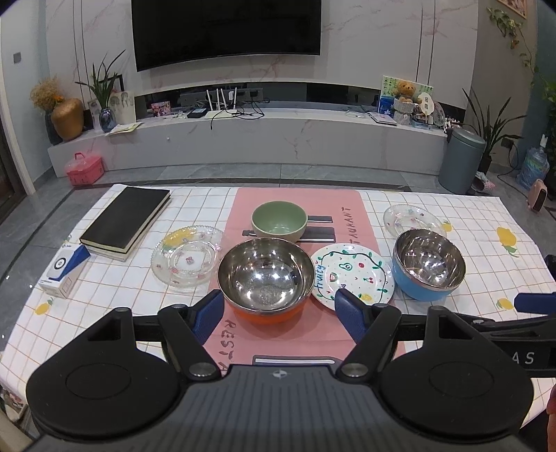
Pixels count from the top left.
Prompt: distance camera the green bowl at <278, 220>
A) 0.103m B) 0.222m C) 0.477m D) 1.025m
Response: C

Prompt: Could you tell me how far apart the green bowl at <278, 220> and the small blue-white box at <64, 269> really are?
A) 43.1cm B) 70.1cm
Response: A

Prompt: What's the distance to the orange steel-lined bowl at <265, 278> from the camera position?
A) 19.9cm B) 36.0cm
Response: B

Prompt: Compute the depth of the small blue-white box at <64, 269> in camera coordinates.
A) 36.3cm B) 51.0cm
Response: A

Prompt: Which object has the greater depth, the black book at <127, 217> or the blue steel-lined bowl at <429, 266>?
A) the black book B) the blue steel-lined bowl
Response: A

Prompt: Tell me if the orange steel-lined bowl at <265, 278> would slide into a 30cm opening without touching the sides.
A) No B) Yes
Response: B

